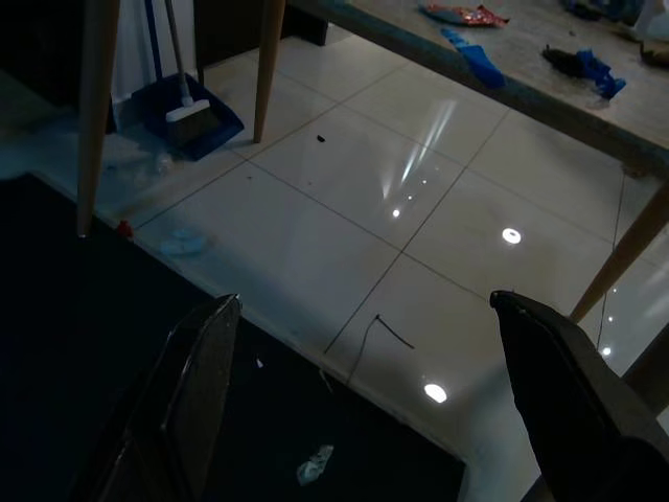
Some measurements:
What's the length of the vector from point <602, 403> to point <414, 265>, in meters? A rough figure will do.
1.07m
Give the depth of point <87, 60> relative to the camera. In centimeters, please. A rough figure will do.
70cm
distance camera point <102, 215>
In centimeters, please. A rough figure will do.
105cm
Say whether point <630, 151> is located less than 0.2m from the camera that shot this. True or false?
false
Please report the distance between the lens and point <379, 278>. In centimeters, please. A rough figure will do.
108cm
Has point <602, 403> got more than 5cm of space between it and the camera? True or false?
true
